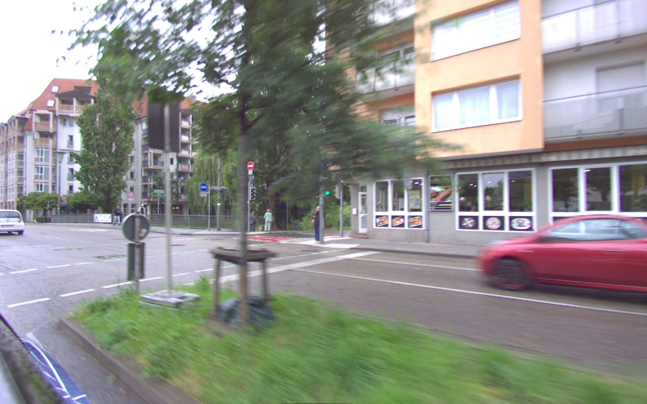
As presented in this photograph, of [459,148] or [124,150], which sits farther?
[124,150]

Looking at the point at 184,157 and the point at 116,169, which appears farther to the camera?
the point at 184,157

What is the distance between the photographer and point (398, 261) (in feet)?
35.9

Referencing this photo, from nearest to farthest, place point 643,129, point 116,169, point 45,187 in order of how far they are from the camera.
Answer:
point 643,129, point 116,169, point 45,187

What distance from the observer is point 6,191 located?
64.5 m

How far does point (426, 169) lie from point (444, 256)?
10.2 metres

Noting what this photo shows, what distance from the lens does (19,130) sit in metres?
60.5

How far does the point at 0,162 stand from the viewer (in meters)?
64.0

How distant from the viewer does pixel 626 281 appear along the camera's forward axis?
17.4ft

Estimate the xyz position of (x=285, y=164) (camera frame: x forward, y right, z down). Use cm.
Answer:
(2971, -290, -313)

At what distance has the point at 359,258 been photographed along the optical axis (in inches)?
450

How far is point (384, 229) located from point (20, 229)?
20361 mm

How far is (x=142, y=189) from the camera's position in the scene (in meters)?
60.5

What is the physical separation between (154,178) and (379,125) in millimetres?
60233

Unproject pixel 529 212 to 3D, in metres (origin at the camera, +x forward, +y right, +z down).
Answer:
(12.82, 8.05, 0.45)

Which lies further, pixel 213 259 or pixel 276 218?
pixel 276 218

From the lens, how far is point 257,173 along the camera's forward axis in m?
25.8

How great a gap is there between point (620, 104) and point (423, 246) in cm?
802

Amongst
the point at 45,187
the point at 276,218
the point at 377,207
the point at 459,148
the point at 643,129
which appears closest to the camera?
the point at 459,148

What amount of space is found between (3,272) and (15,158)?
2652 inches

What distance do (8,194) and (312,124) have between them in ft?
263

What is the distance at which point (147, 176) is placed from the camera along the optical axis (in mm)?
61247

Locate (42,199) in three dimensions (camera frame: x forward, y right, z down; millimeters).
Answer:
(51341, -42148, -200)
